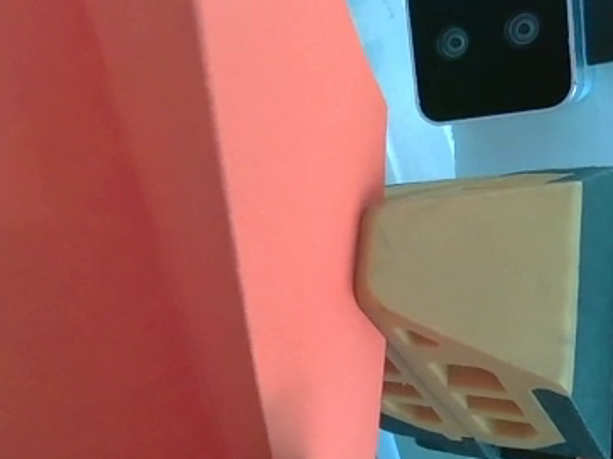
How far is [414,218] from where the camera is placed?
10.4 centimetres

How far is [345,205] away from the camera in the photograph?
0.336 feet

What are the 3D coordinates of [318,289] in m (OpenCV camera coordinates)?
(0.002, 0.009, 0.094)

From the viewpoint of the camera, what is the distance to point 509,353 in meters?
0.102

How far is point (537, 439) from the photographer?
0.408 feet

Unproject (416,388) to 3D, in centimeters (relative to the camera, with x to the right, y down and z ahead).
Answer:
(2.1, 3.1, 12.7)

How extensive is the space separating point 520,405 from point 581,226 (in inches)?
1.26

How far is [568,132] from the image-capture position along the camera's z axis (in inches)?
6.96

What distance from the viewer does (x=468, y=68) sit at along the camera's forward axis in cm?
17.9

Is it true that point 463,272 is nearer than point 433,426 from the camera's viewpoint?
Yes

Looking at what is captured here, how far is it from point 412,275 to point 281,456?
0.116 feet

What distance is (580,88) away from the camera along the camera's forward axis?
0.168 m

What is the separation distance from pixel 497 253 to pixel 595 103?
0.289 feet

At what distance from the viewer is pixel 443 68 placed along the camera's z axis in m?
0.182

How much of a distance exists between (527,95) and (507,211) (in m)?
0.078

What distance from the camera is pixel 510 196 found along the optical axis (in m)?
0.106

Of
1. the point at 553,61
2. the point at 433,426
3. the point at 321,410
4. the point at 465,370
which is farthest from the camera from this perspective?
the point at 553,61

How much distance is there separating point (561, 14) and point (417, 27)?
0.036 m

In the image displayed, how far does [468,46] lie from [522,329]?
0.098 meters

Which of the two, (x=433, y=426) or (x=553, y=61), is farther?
(x=553, y=61)

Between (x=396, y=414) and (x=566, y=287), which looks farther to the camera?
(x=396, y=414)

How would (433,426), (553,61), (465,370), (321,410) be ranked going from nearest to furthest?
1. (321,410)
2. (465,370)
3. (433,426)
4. (553,61)

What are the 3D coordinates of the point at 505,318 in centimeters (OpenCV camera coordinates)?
(3.0, 1.4, 10.3)
